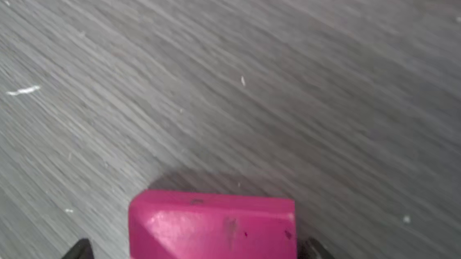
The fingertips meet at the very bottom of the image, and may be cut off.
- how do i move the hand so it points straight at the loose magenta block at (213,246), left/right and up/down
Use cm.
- Right: 0.3 centimeters; up: 1.2 centimeters
